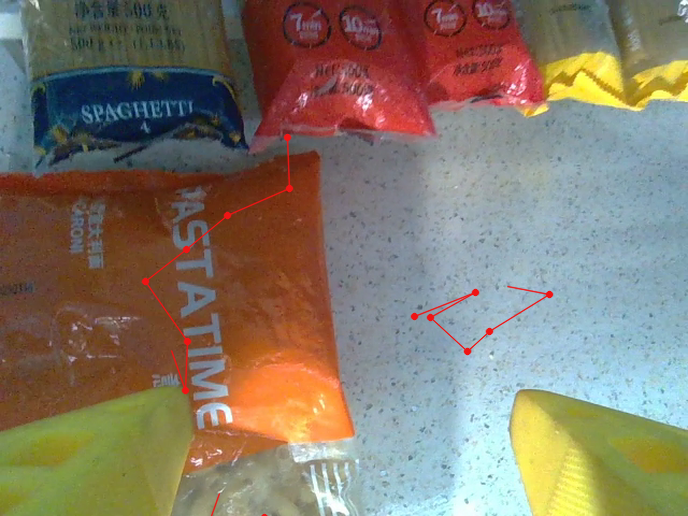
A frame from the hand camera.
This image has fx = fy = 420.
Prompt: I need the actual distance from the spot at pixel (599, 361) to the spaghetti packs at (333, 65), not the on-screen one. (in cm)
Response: 28.2 cm

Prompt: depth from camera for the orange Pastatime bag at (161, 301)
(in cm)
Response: 18.2 cm

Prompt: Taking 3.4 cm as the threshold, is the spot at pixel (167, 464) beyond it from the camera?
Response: yep

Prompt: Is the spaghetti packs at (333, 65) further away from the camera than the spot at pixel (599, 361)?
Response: nope

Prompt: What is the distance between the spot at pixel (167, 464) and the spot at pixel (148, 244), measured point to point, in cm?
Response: 12.3 cm

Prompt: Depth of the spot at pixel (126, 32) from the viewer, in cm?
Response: 16.1 cm

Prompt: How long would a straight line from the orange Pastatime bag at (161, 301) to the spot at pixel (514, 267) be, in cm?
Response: 23.6 cm

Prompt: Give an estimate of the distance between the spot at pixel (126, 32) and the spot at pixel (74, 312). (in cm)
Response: 11.5 cm

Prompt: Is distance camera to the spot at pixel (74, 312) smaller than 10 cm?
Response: nope

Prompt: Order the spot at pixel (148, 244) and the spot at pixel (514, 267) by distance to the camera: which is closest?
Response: the spot at pixel (148, 244)

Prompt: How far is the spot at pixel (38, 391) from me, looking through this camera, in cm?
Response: 17.2 cm

